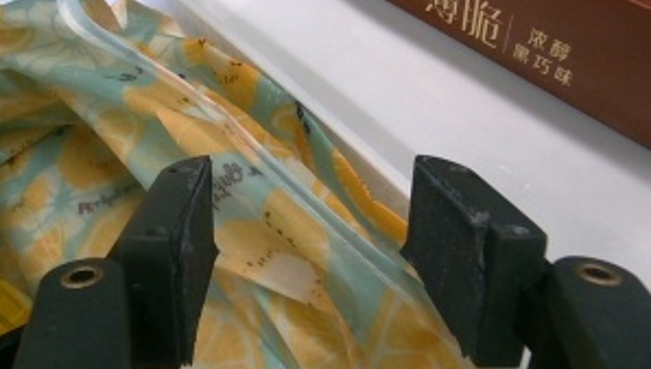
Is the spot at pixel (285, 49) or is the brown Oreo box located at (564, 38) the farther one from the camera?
spot at pixel (285, 49)

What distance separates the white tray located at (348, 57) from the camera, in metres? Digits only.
0.223

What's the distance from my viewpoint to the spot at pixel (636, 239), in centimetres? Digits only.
16.8

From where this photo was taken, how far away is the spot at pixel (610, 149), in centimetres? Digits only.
18.4

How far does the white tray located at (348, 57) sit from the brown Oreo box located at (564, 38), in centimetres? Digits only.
8.9

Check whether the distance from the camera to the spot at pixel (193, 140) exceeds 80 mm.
yep

